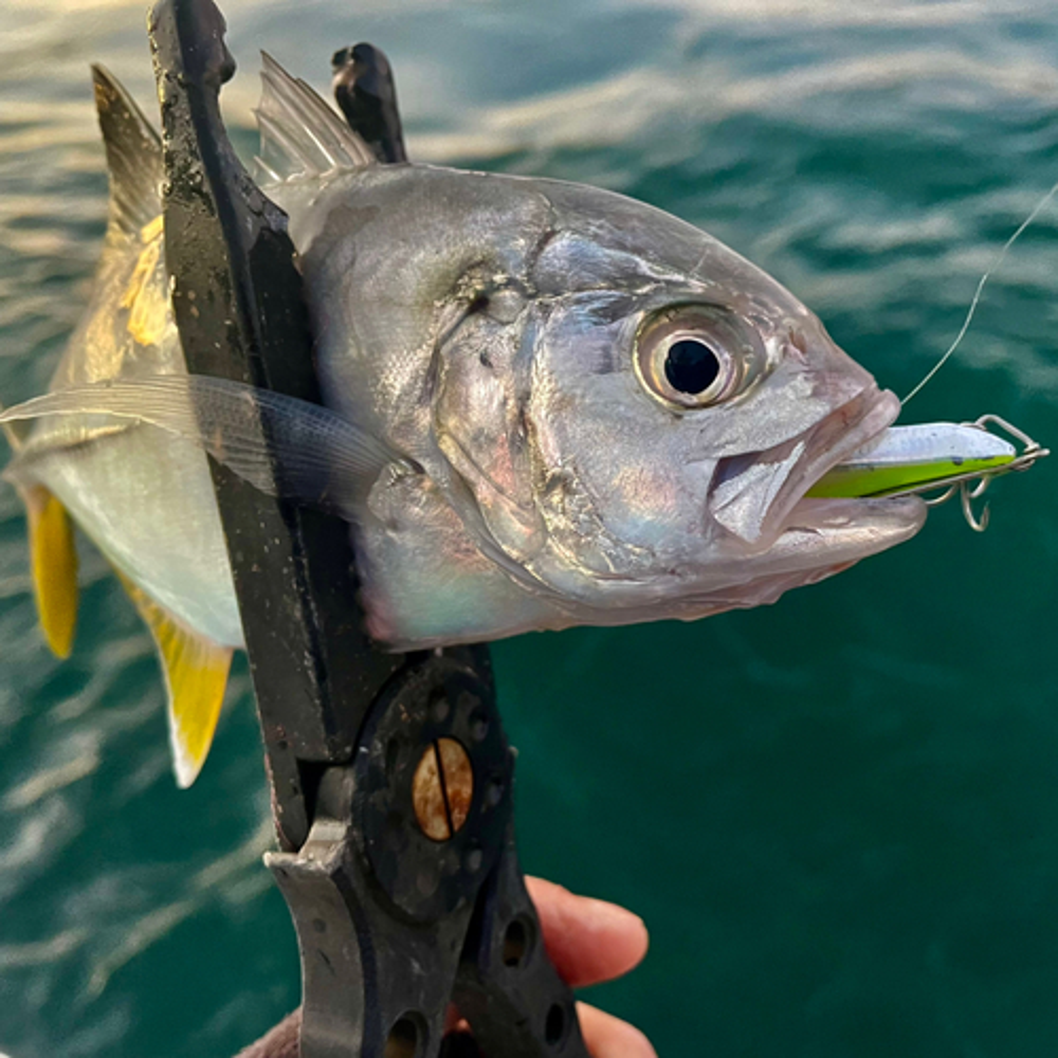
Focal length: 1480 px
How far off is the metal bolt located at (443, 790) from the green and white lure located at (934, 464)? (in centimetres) 9.3 centimetres
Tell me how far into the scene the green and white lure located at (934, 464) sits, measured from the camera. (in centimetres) 21.8 centimetres
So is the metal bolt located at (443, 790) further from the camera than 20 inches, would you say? no
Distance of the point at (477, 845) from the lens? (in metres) 0.248 metres
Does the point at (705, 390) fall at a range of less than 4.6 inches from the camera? no
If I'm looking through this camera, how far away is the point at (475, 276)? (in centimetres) 22.6 centimetres
